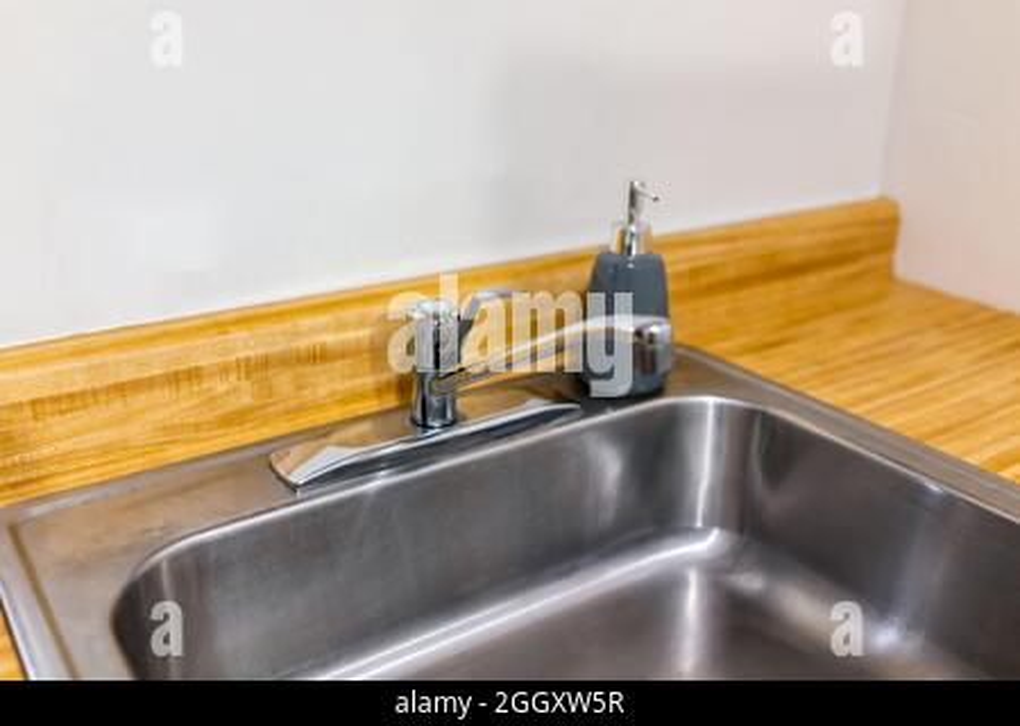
The distance from the camera to the faucet spout near (561, 343) comes out to 1.25 metres.
The distance from the soap dispenser near (629, 280) to the faucet spout near (561, 343) is 0.07 metres.
From the viewpoint of this photo, the soap dispenser near (629, 280) is 1.26 metres away.
